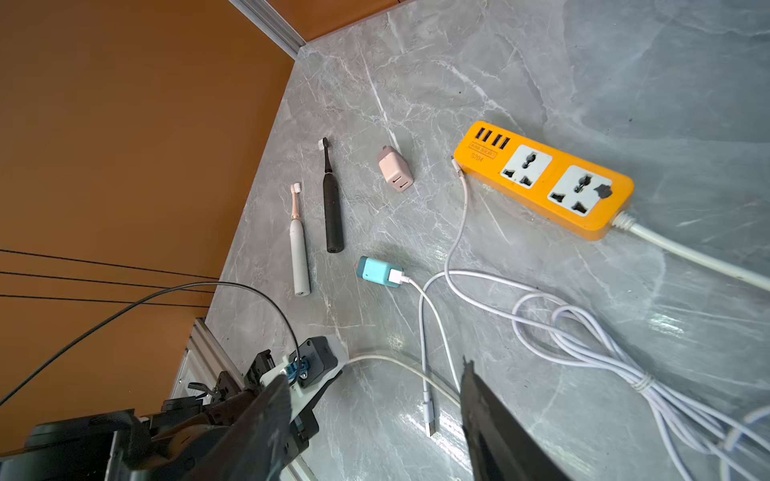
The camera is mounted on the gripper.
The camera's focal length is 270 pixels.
Query: If the arm adds an item to the right end of the row formed by the teal adapter near (373, 269) and the orange power strip, which one does it go next to, the orange power strip or the teal adapter near (373, 269)?
Result: the orange power strip
Query: If this photo were rotated 180 degrees, which would then sit nearer the bottom edge, the teal adapter near (373, 269) or the beige adapter near (394, 167)?
Result: the beige adapter
Query: If x-coordinates increased from the right edge toward the left edge, would the teal adapter near (373, 269) have a lower x-coordinate than the orange power strip?
Result: no
Query: If the picture were flipped upside down, would the teal adapter near (373, 269) be below the beige adapter near (394, 167)?
Result: no
